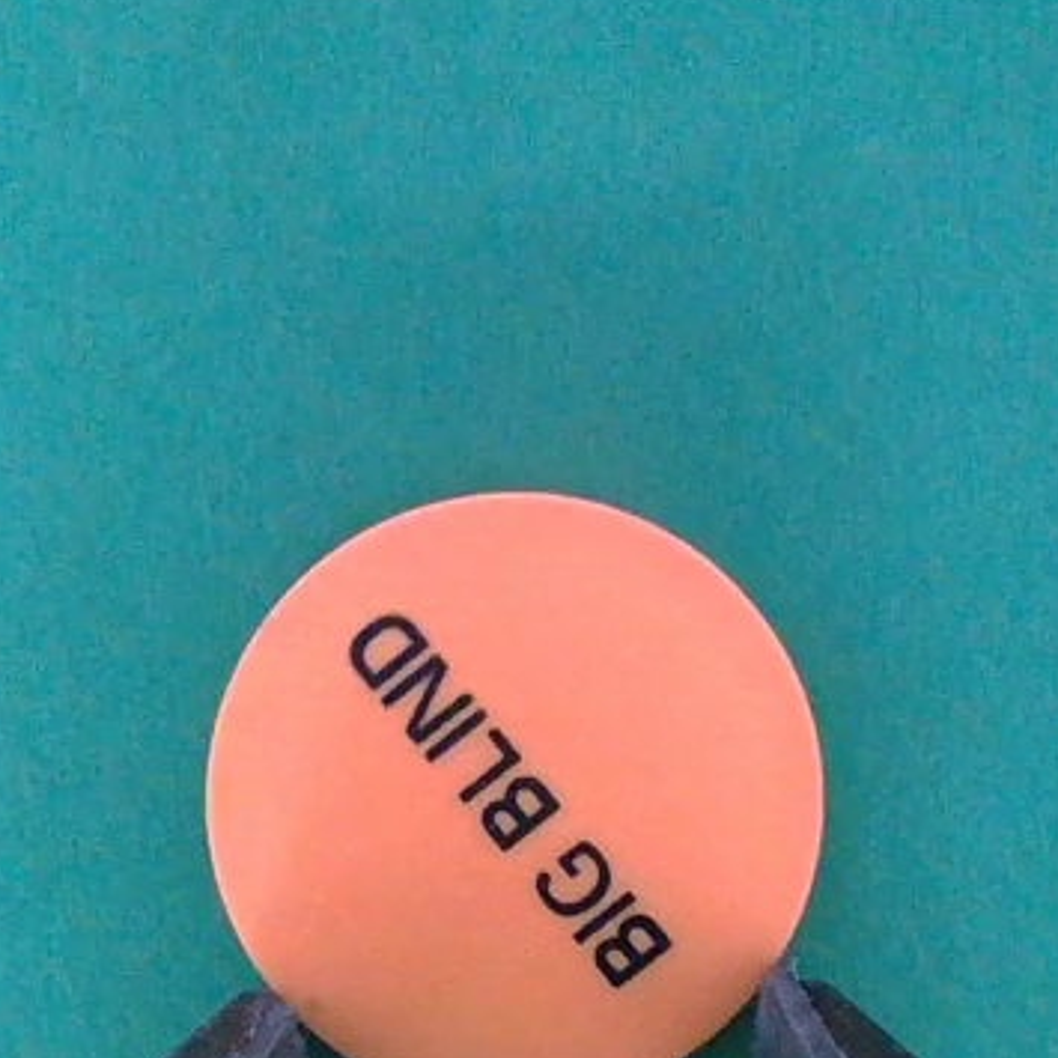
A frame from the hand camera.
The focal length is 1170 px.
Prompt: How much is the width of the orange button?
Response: 4.6 centimeters

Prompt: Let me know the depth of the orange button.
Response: 8.7 centimeters

